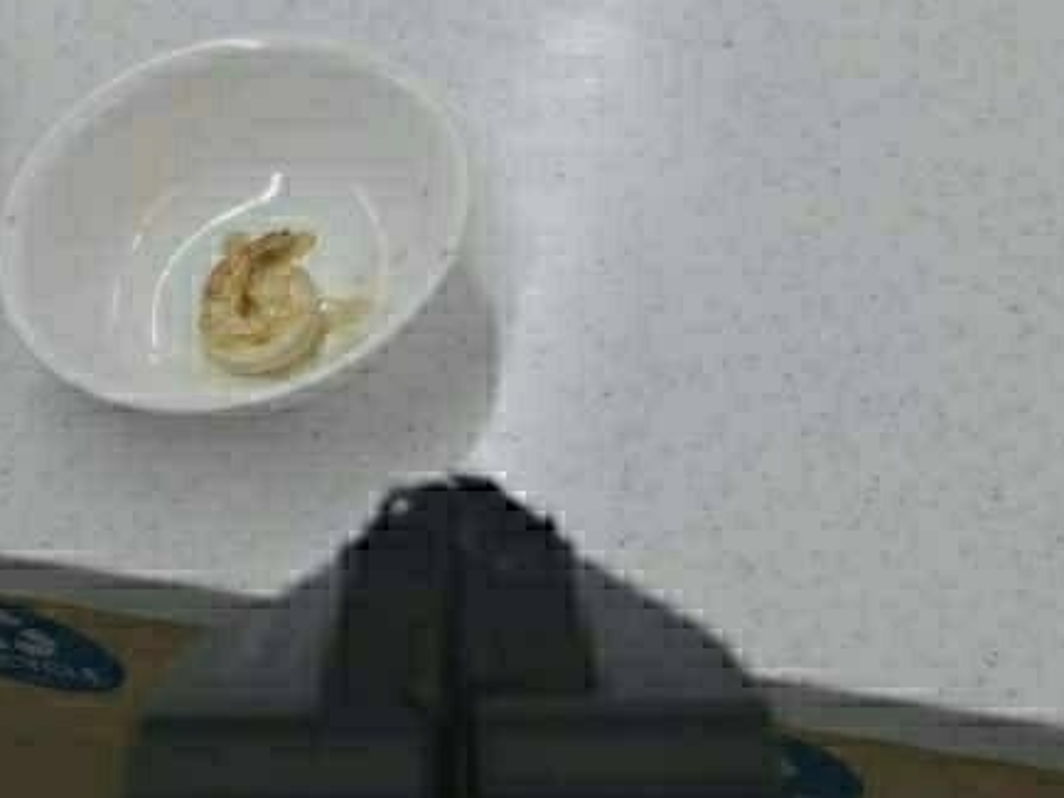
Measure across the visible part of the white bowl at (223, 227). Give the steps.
True size ≈ 13.9 cm
Edge pixels: (1, 227), (463, 227)
Size in the image = 463 - 1 = 462 px
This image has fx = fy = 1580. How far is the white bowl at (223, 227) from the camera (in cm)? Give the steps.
Depth = focal length × true size / size in the image = 1580 × 13.9 / 462 = 47.5 cm
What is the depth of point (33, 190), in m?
0.479
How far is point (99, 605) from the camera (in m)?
0.482
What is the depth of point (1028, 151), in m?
0.494
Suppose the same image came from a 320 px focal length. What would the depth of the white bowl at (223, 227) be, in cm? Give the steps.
Depth = focal length × true size / size in the image = 320 × 13.9 / 462 = 9.6 cm
